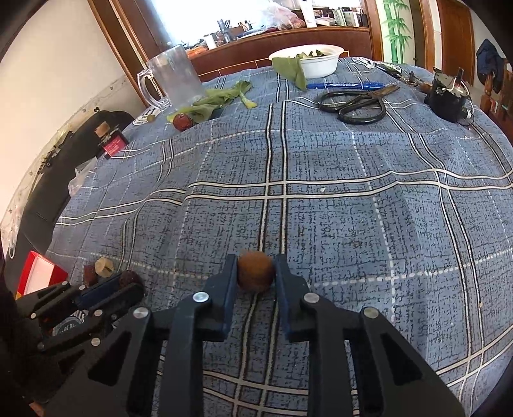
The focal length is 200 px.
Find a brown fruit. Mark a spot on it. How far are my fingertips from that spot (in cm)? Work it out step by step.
Where the fingertips would meet: at (255, 266), depth ≈ 12.9 cm
Brown fruit: at (256, 271), depth ≈ 10.6 cm
Ahead = object depth − fingertip depth = 10.6 − 12.9 = -2.3 cm
Right of the fingertips ≈ 0.0 cm
Down from the fingertips ≈ -0.4 cm
Straight-line distance = √(ahead² + right² + down²) = √((-2.3)² + 0.0² + (-0.4)²) = 2.3 cm
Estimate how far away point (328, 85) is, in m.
0.250
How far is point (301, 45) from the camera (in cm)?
55.5
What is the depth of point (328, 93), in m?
0.237
